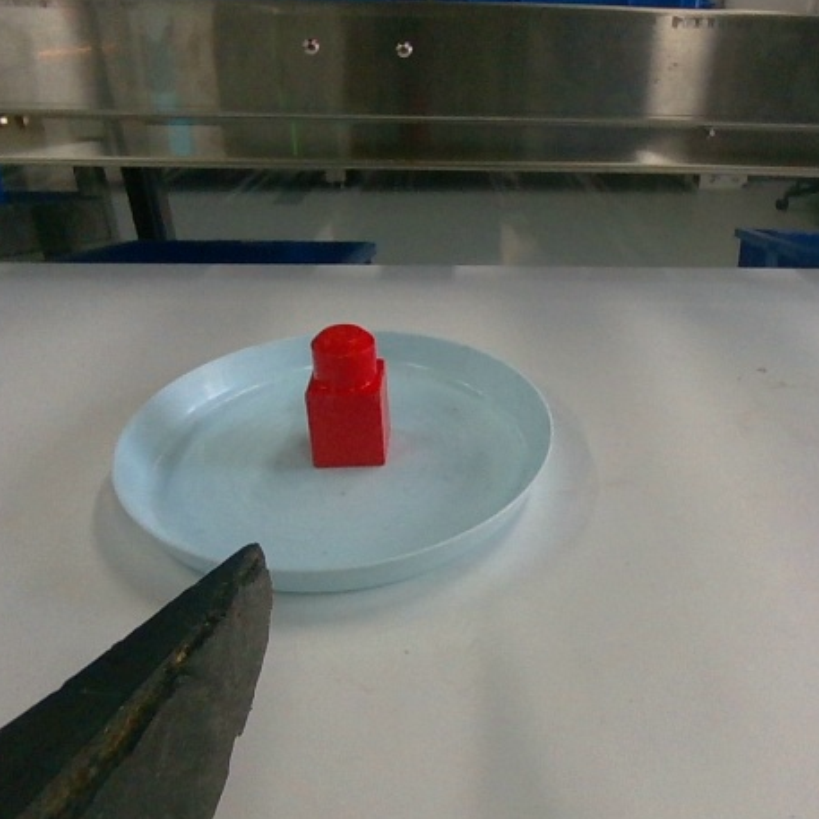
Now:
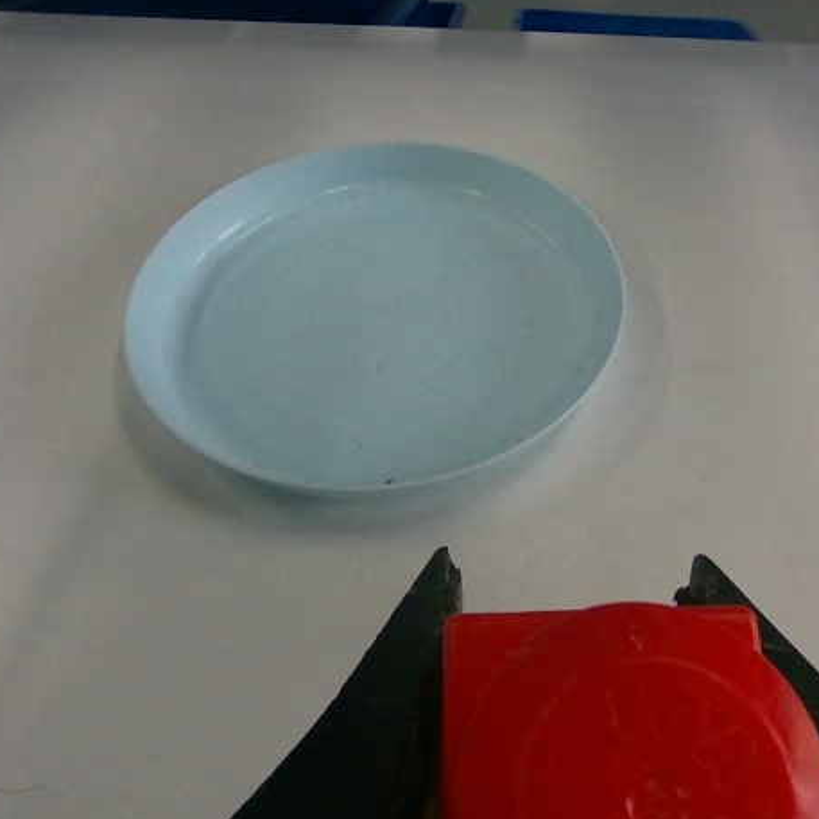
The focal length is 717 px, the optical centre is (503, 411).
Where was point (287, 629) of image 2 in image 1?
[253, 706]
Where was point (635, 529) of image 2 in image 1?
[572, 605]
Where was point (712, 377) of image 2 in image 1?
[628, 489]
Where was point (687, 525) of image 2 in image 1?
[615, 600]
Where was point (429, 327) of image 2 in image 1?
[381, 463]
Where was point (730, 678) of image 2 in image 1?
on the gripper
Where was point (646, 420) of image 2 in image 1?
[574, 523]
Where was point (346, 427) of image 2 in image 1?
[309, 540]
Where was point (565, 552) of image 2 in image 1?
[511, 627]
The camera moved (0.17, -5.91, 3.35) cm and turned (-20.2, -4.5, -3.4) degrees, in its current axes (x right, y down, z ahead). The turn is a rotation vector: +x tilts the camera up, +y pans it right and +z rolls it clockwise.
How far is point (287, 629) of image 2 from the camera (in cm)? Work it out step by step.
Same point in image 1: (253, 706)
Lens distortion: small
With the camera's turn undone = (253, 706) rotated by (20.2, 4.5, 3.4) degrees = (322, 423)
Disparity in y = 423 − 629 = -206 px
Pixels from centre = 423 − 411 = 12 px
Depth = (focal length × move down − pixels from centre × move ahead) / disparity = (717 × (-5.91) − 12 × 3.35) / (-206) = (-4237.47 − 40.2) / (-206) = -4277.67 / (-206) = 20.8 cm
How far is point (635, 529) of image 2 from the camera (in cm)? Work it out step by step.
Same point in image 1: (572, 605)
Lens distortion: small
With the camera's turn undone = (572, 605) rotated by (20.2, 4.5, 3.4) degrees = (623, 353)
Disparity in y = 353 − 529 = -176 px
Pixels from centre = 353 − 411 = -58 px
Depth = (focal length × move down − pixels from centre × move ahead) / disparity = (717 × (-5.91) − (-58) × 3.35) / (-176) = (-4237.47 − (-194.3)) / (-176) = -4043.17 / (-176) = 23.0 cm
